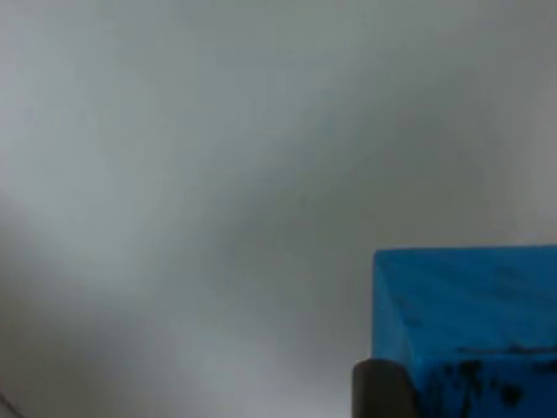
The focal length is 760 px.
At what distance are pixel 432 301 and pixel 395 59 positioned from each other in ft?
0.245

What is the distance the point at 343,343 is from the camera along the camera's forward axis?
18.2cm

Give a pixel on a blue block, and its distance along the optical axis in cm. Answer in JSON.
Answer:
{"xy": [522, 315], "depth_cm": 12.5}

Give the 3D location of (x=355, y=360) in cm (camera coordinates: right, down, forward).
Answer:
(1.8, 3.6, 18.2)

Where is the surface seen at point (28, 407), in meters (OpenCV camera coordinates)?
(-0.058, 0.046, 0.179)

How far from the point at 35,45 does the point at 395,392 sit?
0.127 metres

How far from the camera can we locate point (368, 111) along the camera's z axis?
18.4cm

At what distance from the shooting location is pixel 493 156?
183 millimetres

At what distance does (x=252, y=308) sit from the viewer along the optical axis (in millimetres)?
182

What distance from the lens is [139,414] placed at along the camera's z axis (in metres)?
0.180

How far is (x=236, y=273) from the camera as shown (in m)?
0.182

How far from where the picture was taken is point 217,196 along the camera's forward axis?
0.599ft

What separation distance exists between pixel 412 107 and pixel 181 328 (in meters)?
0.076

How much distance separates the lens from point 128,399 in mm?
180

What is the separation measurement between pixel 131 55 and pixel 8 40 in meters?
0.030
